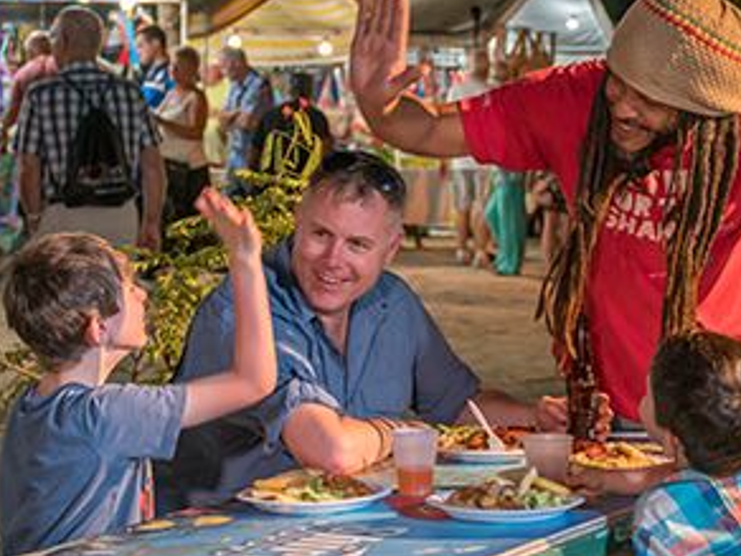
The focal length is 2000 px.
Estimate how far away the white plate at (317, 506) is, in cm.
428.5
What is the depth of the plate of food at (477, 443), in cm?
505.9
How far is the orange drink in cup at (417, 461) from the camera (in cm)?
446.9
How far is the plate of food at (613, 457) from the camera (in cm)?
481.6
